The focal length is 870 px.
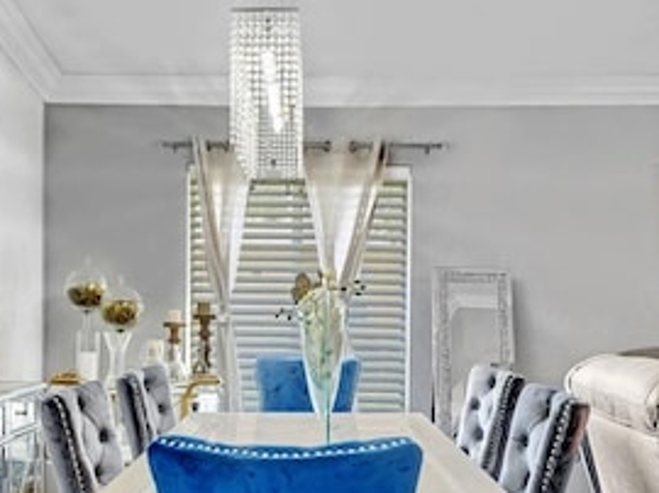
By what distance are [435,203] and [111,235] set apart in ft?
5.85

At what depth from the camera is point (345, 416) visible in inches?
122

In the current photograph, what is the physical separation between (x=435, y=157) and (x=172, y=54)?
1.48 m

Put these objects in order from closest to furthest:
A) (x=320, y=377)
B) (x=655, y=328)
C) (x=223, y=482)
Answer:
(x=223, y=482), (x=320, y=377), (x=655, y=328)

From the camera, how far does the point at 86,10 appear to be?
12.9 feet

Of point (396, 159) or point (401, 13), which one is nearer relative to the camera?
point (401, 13)

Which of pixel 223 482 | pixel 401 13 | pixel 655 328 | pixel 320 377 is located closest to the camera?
pixel 223 482

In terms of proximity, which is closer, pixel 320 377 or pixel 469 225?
pixel 320 377

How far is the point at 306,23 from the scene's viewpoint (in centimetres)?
401

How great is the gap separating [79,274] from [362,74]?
187cm

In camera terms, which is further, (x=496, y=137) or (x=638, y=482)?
(x=496, y=137)

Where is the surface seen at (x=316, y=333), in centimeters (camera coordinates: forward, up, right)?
(237, -24, -4)

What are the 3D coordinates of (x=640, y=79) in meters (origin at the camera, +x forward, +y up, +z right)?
(4.76, 0.87, 1.66)

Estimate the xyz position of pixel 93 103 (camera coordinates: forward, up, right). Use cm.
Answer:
(491, 76, -129)

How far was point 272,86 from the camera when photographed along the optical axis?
2.76 m

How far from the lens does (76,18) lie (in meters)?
4.04

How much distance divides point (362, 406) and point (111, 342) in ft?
4.70

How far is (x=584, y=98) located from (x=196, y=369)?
2.55m

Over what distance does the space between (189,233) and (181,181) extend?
0.28 metres

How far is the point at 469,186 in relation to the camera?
483 cm

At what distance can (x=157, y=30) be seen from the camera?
415 centimetres

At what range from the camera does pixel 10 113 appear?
428 centimetres

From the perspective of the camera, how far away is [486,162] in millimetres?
4840
